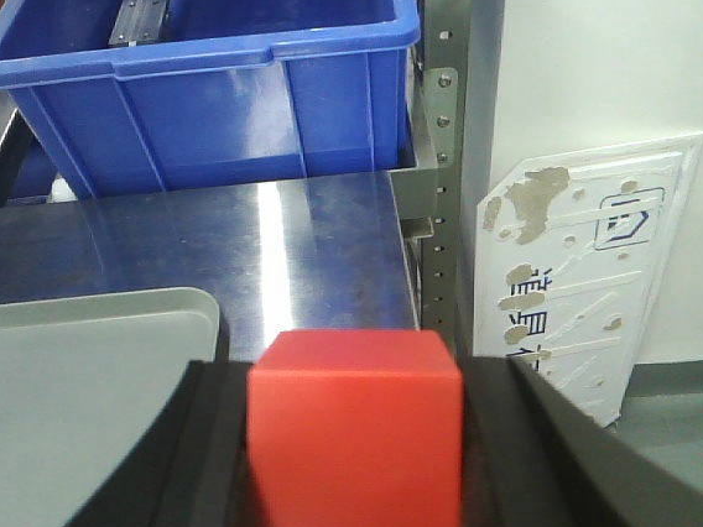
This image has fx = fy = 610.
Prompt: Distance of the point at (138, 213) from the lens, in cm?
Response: Approx. 55 cm

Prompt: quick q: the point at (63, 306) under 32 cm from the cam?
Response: No

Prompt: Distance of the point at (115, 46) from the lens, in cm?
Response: Approx. 69 cm

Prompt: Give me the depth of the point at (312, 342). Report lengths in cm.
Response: Approx. 11 cm

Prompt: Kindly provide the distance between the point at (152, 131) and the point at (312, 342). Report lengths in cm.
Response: Approx. 47 cm

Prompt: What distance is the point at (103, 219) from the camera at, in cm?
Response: Approx. 55 cm

